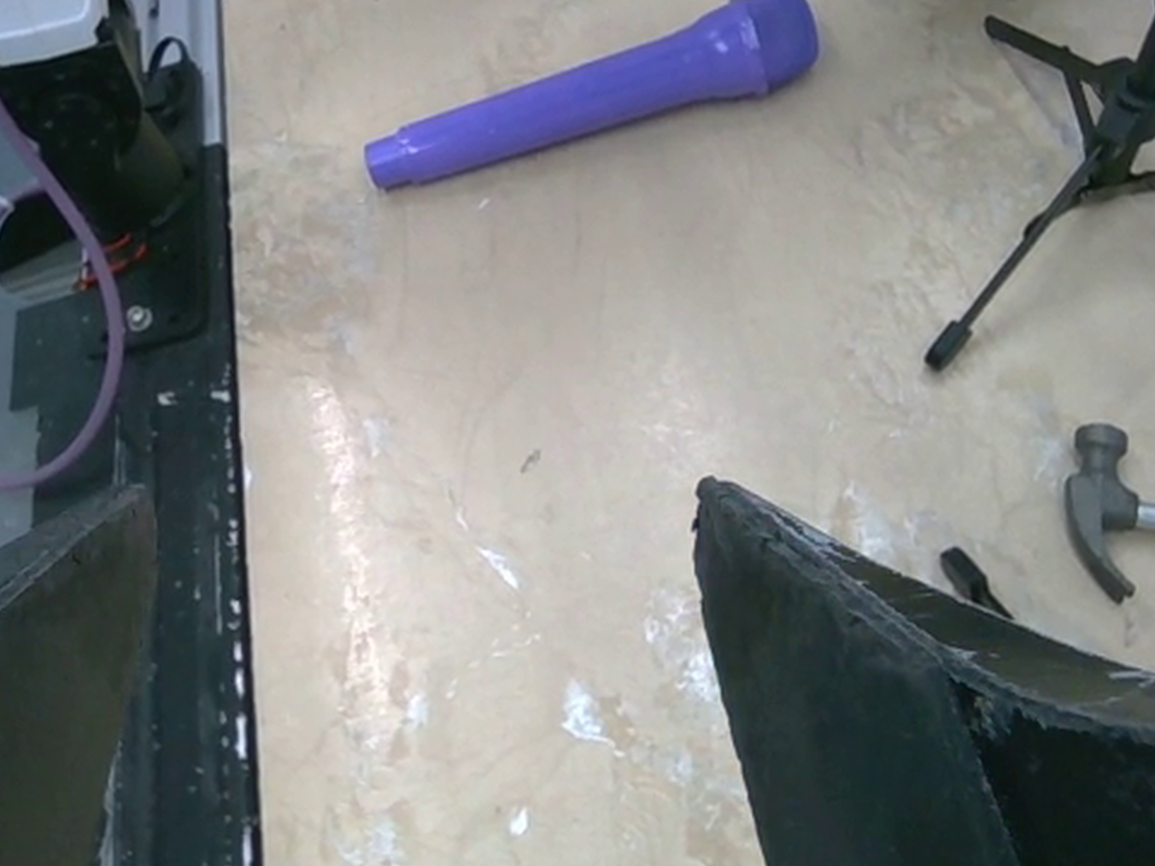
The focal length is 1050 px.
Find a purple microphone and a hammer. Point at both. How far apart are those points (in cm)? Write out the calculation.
Purple microphone: at (743, 49), depth ≈ 50.2 cm
Hammer: at (1107, 510), depth ≈ 38.7 cm
Gap across the image ≈ 22.6 cm
Depth gap = 50.2 − 38.7 = 11.5 cm
Distance = √(gap across the image² + depth gap²) = √(22.6² + 11.5²) = 25.4 cm
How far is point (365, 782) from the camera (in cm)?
42.9
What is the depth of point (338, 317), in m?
0.543
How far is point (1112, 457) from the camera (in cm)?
39.6
